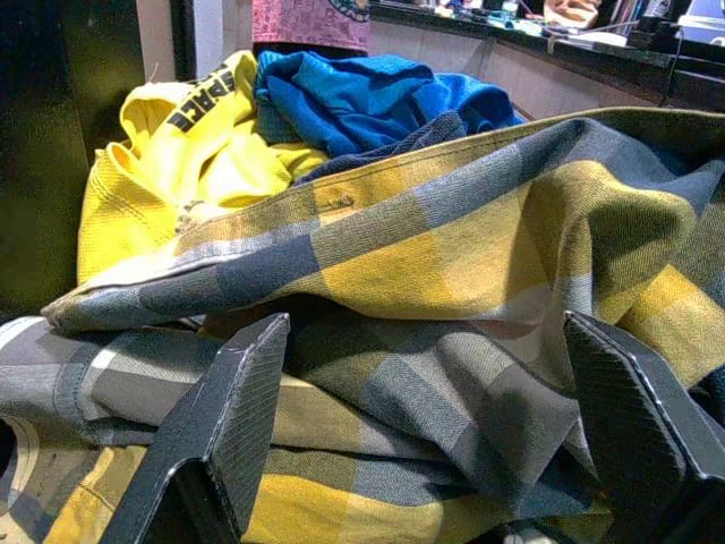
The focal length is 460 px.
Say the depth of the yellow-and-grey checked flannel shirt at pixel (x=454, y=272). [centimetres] 14.1
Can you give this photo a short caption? Heap of clothes before a gripper
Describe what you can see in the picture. Two dark gripper fingers reach toward a crumpled yellow, grey and blue checked garment, with bright yellow and blue fabric piled behind it and a cluttered surface in the background.
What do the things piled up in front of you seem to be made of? Fabric
